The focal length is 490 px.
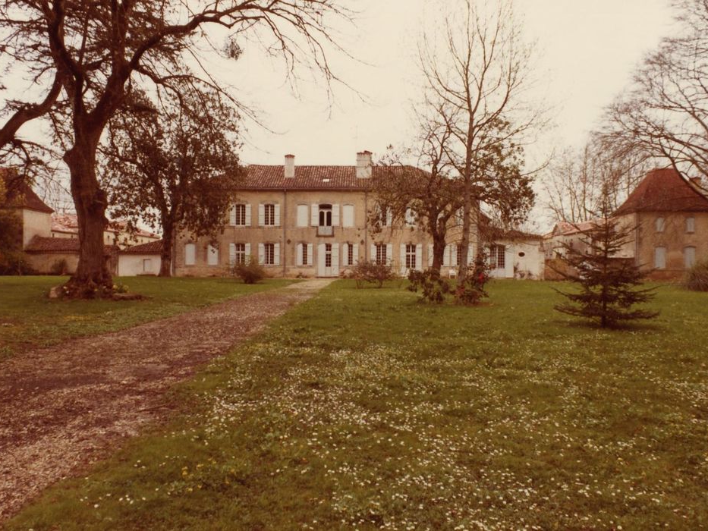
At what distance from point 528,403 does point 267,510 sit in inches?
142

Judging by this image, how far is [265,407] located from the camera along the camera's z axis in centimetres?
537

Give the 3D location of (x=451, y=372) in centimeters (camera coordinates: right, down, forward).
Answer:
(142, 157, 726)

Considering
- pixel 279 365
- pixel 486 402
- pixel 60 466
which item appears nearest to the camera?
pixel 60 466

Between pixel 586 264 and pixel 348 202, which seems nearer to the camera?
pixel 586 264

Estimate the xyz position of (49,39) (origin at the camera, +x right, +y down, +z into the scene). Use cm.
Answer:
(-874, -651, 1406)

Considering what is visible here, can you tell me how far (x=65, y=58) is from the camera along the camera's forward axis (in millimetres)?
13603

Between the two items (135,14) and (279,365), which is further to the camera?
(135,14)

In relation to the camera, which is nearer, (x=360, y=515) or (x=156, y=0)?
(x=360, y=515)

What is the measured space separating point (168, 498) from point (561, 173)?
50767 mm

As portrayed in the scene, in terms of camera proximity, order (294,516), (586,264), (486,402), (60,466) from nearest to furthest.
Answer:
(294,516) < (60,466) < (486,402) < (586,264)

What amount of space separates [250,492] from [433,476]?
4.58 feet

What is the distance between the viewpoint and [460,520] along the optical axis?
3227 mm

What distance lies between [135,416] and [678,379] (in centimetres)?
699

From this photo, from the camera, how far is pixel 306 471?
3.85 meters

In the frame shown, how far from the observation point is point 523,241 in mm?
37033

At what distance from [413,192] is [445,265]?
18.0 metres

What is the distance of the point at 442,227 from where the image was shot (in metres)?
30.9

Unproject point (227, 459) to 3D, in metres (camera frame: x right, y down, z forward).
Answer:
(-1.04, 1.59, 4.02)

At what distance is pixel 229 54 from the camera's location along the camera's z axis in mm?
13600

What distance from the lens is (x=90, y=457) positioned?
13.1 ft

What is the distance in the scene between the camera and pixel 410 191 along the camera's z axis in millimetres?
27330

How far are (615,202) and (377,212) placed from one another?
17233mm
